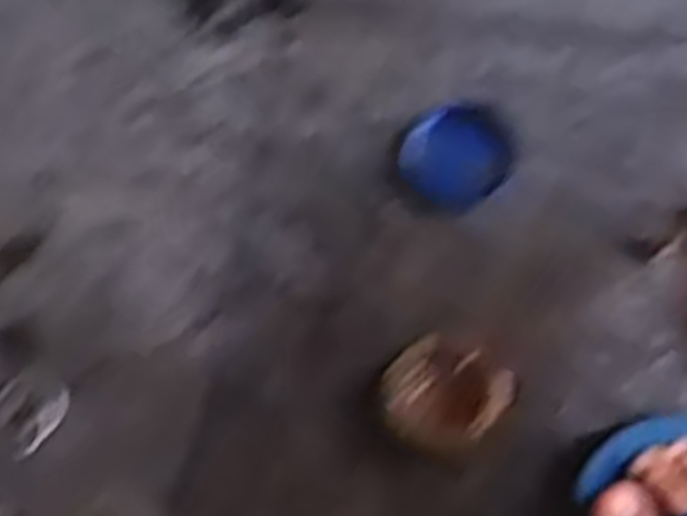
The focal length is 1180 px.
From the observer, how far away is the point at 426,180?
0.659 metres

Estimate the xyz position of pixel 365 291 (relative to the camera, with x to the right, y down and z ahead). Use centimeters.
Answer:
(1.4, 1.8, 65.8)

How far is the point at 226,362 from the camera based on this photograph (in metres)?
0.668

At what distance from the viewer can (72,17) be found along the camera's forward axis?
2.330ft

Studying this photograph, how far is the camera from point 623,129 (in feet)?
2.199

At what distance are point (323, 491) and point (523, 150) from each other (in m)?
0.219

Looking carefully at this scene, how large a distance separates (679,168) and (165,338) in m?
0.304

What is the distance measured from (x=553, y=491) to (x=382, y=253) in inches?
6.19

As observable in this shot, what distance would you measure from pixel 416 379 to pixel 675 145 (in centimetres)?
20.5

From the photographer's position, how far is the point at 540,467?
62.7cm

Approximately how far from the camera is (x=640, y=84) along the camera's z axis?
0.674 meters

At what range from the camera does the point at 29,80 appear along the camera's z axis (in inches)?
28.00

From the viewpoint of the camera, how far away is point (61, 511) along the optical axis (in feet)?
2.155

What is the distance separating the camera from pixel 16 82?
2.340 ft

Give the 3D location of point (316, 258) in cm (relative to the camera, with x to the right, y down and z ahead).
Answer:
(-1.4, 0.0, 66.4)

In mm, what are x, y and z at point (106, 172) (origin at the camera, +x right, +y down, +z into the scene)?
(-136, -51, 697)
